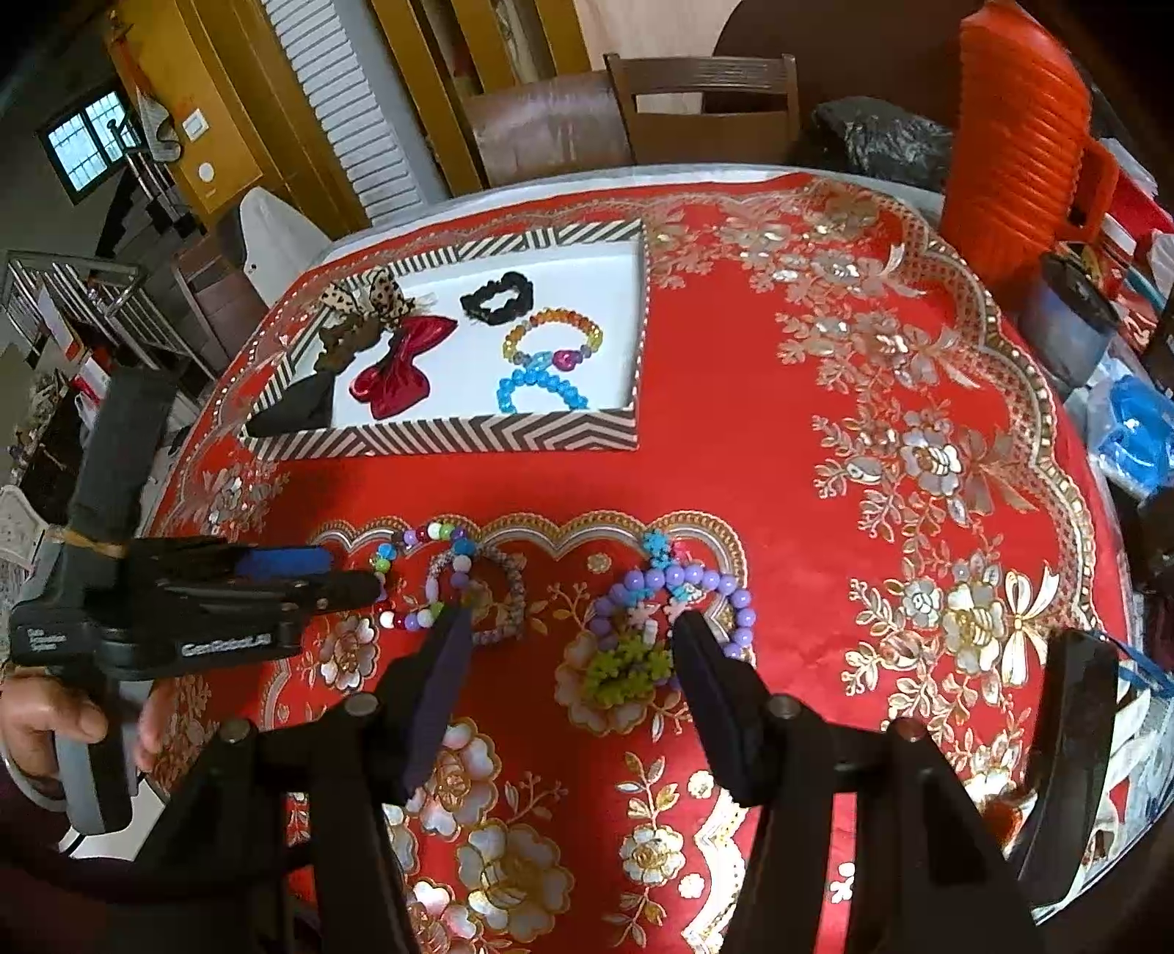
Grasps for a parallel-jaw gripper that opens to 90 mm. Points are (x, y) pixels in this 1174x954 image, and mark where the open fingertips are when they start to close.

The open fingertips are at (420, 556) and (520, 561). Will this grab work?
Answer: Yes

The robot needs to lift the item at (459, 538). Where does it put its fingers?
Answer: [[440, 561], [499, 561]]

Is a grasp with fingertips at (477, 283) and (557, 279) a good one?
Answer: No

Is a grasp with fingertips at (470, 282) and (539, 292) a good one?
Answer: No

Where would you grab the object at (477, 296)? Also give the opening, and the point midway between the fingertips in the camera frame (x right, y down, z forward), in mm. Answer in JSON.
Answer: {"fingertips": [[458, 311], [543, 306]], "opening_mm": 82, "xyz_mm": [-58, -163, 351]}

